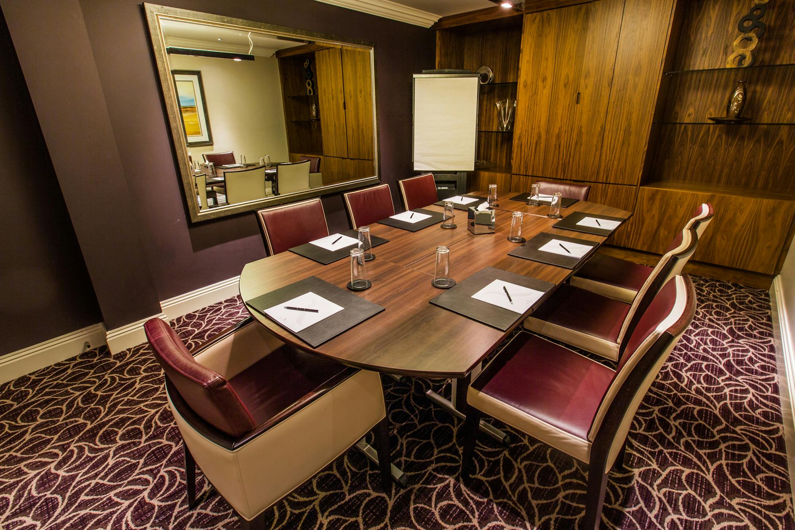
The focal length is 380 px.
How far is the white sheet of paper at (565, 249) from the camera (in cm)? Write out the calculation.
Endpoints: (538, 249), (593, 247)
Real span ≈ 26.3 cm
Apparent span = √((593 − 538)² + (249 − 247)²) = 55 px
Distance from the camera = focal length × real span ÷ apparent span = 380 × 26.3 ÷ 55 = 181.7 cm
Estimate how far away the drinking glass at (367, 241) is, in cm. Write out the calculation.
Endpoints: (361, 226), (368, 261)
Real span ≈ 15.8 cm
Apparent span = √((368 − 361)² + (261 − 226)²) = 36 px
Distance from the camera = focal length × real span ÷ apparent span = 380 × 15.8 ÷ 36 = 166.8 cm
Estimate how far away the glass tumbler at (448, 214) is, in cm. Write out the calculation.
Endpoints: (452, 201), (447, 229)
Real span ≈ 16.1 cm
Apparent span = √((452 − 447)² + (229 − 201)²) = 28 px
Distance from the camera = focal length × real span ÷ apparent span = 380 × 16.1 ÷ 28 = 218.5 cm
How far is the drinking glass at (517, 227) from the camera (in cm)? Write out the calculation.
Endpoints: (514, 211), (516, 243)
Real span ≈ 16.1 cm
Apparent span = √((516 − 514)² + (243 − 211)²) = 32 px
Distance from the camera = focal length × real span ÷ apparent span = 380 × 16.1 ÷ 32 = 191.2 cm
